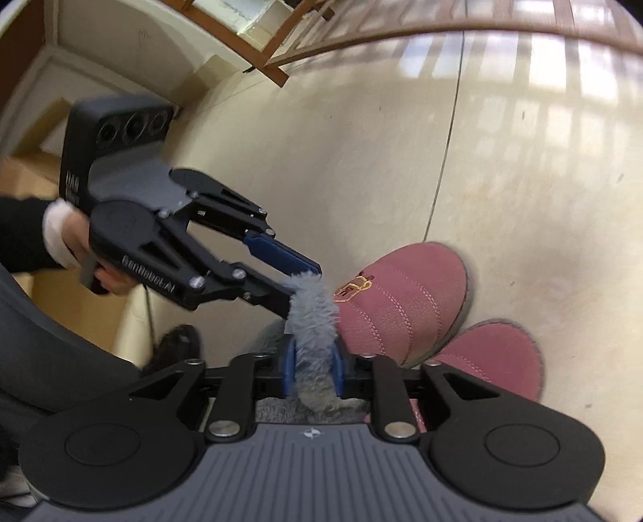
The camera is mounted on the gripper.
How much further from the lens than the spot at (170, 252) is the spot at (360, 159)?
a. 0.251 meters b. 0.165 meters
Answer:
b. 0.165 meters
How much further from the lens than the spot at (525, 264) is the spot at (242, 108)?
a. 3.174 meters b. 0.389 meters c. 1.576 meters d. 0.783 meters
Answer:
b. 0.389 meters
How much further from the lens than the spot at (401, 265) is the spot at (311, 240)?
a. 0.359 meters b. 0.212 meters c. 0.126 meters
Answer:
c. 0.126 meters
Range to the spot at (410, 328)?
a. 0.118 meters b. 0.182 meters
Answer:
b. 0.182 meters
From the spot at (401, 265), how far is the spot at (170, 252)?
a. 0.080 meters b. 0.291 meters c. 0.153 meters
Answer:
c. 0.153 meters
